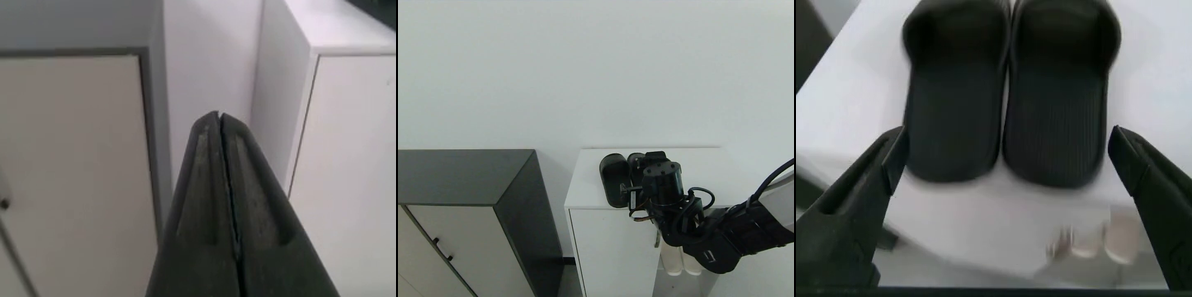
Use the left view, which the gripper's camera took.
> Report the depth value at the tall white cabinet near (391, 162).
About 48.5 cm.
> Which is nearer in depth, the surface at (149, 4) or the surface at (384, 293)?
The surface at (149, 4).
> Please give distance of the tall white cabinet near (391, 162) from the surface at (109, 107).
About 33.6 cm.
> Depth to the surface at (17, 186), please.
About 50.0 cm.
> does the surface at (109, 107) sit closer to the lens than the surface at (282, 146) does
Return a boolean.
True
